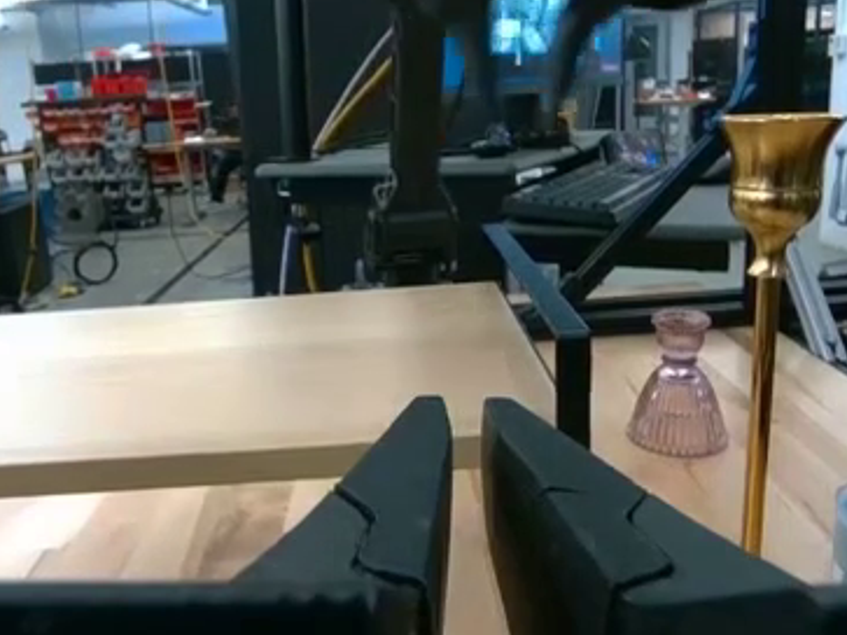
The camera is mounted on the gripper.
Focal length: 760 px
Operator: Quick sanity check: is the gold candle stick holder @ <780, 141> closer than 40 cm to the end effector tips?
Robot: yep
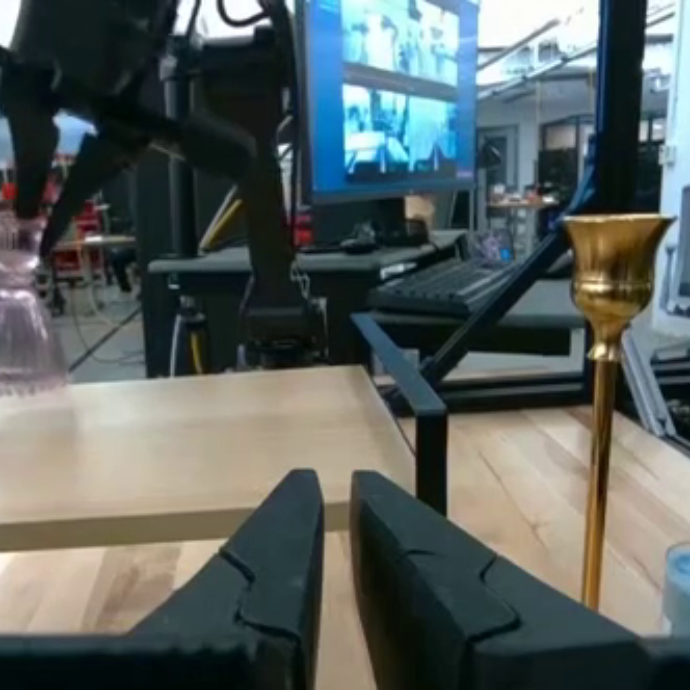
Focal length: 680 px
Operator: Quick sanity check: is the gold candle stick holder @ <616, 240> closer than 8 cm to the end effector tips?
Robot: nope
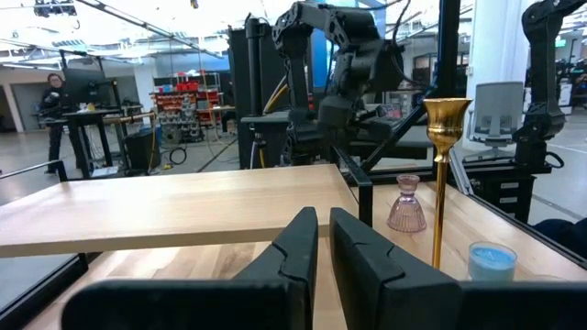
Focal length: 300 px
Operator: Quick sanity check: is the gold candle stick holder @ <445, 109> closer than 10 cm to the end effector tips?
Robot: nope
